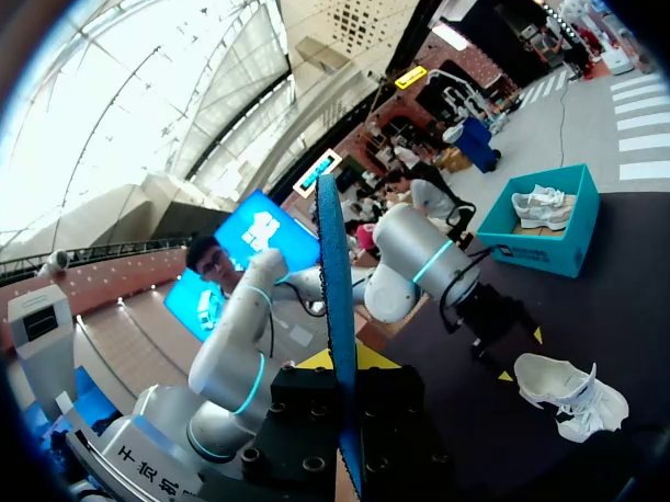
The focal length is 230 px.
In camera coordinates, the surface at (x=469, y=207) has a depth of 1.84 m.
The camera's distance to the surface at (x=523, y=272) comes out to 0.52 m.
The surface at (x=246, y=155) lies at roughly 5.60 m from the camera.
Of the two, the surface at (x=354, y=115) and the surface at (x=535, y=262), the one nearest the camera is the surface at (x=535, y=262).
Of the surface at (x=275, y=123) and the surface at (x=489, y=196), the one farther from the camera is the surface at (x=275, y=123).
